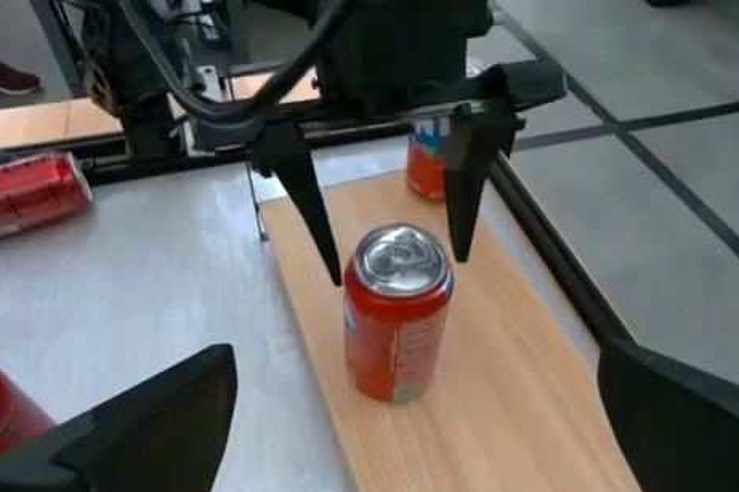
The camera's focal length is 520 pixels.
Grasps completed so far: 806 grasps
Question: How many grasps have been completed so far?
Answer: 806 grasps have been completed so far.

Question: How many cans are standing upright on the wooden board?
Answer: Two cans are standing upright on the board.

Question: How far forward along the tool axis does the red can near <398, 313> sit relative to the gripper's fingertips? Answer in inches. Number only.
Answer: 7

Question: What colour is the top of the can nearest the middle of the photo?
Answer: The top of the can is silver.

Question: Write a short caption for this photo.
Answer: A robot gripper hovers around a drink can standing on a wooden board.

